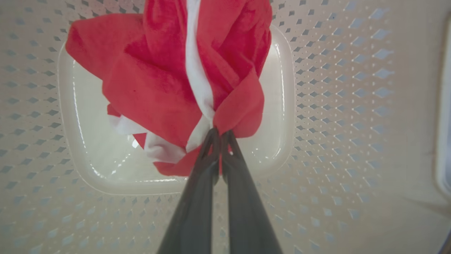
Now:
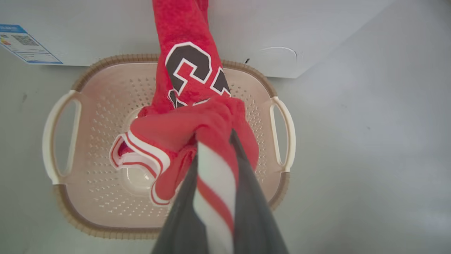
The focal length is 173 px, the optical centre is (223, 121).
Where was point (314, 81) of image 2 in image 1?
out of view
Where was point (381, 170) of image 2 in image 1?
out of view
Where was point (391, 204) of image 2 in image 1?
out of view
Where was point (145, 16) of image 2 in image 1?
out of view
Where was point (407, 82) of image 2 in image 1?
out of view
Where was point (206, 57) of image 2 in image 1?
out of view
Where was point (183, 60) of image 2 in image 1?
out of view
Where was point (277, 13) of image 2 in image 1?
out of view
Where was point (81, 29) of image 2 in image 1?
out of view
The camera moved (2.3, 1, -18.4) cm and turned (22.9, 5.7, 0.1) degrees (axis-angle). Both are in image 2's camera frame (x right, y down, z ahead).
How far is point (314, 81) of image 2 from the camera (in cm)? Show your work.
In image 1: out of view, so can't triangulate
Estimated depth ≈ 50.2 cm
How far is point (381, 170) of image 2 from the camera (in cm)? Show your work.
In image 1: out of view, so can't triangulate
Estimated depth ≈ 46.6 cm
